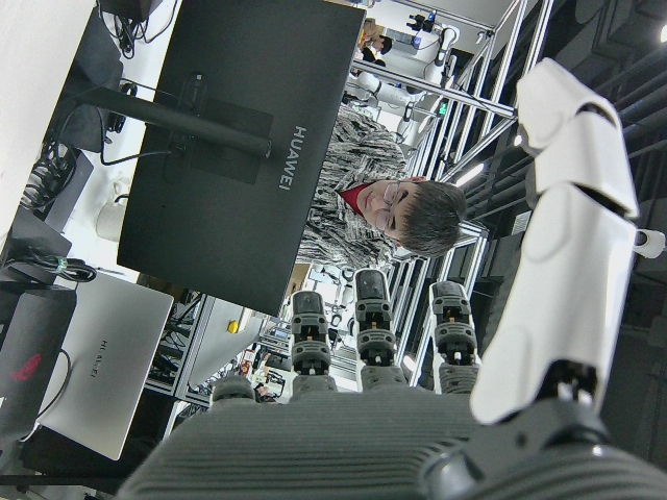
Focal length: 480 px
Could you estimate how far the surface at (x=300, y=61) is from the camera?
Its depth is about 79.5cm.
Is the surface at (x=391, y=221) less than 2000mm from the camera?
yes
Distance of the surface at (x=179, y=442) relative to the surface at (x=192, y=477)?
About 0.7cm apart.
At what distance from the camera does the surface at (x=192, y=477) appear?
Approximately 9.6cm.
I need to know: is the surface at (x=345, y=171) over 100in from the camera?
no
